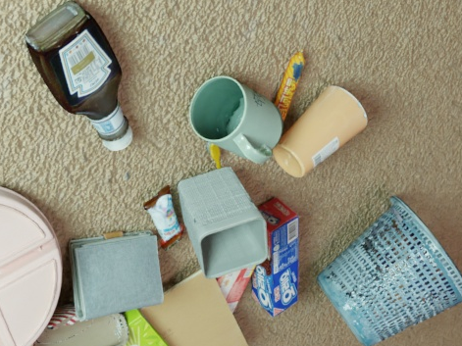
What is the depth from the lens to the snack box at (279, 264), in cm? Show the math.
Edge pixels: (278, 199), (273, 316)
True size across the view ~ 18.3 cm
Apparent size = sqrt((278 - 273)**2 + (316 - 199)**2) = 117 px
Focal length ~ 900 px
Distance = focal length * true size / apparent size = 900 * 18.3 / 117 = 140.8 cm
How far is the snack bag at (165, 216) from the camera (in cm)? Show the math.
Edge pixels: (156, 195), (175, 241)
True size across the view ~ 6.7 cm
Apparent size = sqrt((175 - 156)**2 + (241 - 195)**2) = 50 px
Distance = focal length * true size / apparent size = 900 * 6.7 / 50 = 120.6 cm
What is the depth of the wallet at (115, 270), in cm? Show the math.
Edge pixels: (72, 280), (160, 270)
True size across the view ~ 11.5 cm
Apparent size = sqrt((160 - 72)**2 + (280 - 270)**2) = 89 px
Distance = focal length * true size / apparent size = 900 * 11.5 / 89 = 116.3 cm
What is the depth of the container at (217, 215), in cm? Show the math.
Edge pixels: (206, 172), (237, 271)
True size across the view ~ 13.7 cm
Apparent size = sqrt((237 - 206)**2 + (271 - 172)**2) = 104 px
Distance = focal length * true size / apparent size = 900 * 13.7 / 104 = 118.6 cm
